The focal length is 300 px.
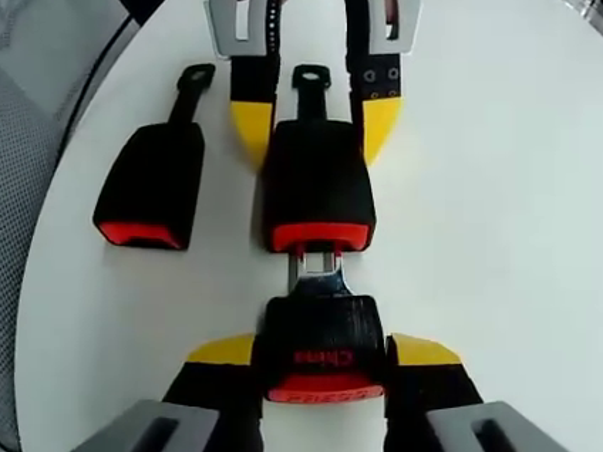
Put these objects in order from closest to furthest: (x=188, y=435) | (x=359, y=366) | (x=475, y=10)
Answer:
(x=188, y=435)
(x=359, y=366)
(x=475, y=10)

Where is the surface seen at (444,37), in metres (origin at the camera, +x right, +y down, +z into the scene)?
(0.161, -0.213, 0.265)

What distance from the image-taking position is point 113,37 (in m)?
0.23

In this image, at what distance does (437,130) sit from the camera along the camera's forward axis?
20.0 cm

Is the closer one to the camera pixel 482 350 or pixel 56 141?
pixel 482 350

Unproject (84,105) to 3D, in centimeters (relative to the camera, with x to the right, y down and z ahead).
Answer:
(-20.1, -10.7, 20.8)

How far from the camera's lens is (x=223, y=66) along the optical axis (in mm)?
225

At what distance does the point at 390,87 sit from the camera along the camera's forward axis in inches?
5.13

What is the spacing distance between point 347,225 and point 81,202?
0.17 meters

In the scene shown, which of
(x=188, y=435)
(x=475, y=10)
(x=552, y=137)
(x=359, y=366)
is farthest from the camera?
(x=475, y=10)

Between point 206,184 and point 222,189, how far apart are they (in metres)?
0.01

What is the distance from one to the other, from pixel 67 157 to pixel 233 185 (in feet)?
0.49

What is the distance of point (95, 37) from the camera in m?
0.22

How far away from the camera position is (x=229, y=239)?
15.7cm

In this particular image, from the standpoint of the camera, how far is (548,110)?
0.23 meters

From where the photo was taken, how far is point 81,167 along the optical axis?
17.7cm

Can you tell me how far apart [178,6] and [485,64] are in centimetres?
38.6

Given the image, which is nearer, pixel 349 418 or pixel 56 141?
pixel 349 418

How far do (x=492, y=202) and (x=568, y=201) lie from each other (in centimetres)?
9.6

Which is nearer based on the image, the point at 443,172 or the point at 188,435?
the point at 188,435

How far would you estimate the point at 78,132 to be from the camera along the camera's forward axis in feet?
0.63

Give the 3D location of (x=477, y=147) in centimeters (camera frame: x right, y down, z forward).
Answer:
(13.4, -5.9, 19.6)

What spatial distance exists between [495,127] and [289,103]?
17.5cm
